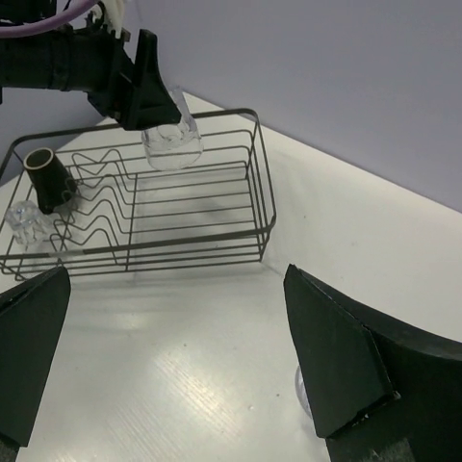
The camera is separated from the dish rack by 63cm.
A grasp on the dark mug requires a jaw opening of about 6cm.
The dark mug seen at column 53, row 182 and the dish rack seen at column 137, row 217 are 15cm apart.
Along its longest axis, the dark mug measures 10cm.
